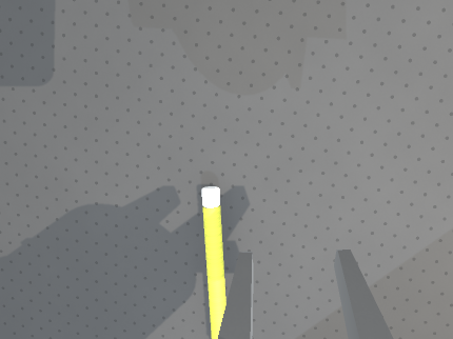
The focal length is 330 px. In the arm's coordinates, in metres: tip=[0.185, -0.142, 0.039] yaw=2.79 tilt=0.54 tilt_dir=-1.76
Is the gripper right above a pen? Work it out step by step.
Pen: at (214, 257)
Spot straight below the gripper: (294, 209)
Error right in the picture ~ -0.046 m
Error up in the picture ~ -0.025 m
Picture right, in the arm's axes = (cos(yaw), sin(yaw)) = (cos(2.79), sin(2.79)) = (-0.939, 0.344)
Picture up, in the arm's axes = (-sin(yaw), cos(yaw)) = (-0.344, -0.939)
Move = error right * picture right + error up * picture up = -0.046 * (-0.939, 0.344) + (-0.025) * (-0.344, -0.939) = (0.052, 0.008) m
Target = tip + move = (0.185, -0.142) + (0.052, 0.008) = (0.237, -0.134) m
Length of the move = sqrt(0.052**2 + 0.008**2) = 0.053 m
Lined up (within 0.02 m)? 0.053 >= 0.02, so no
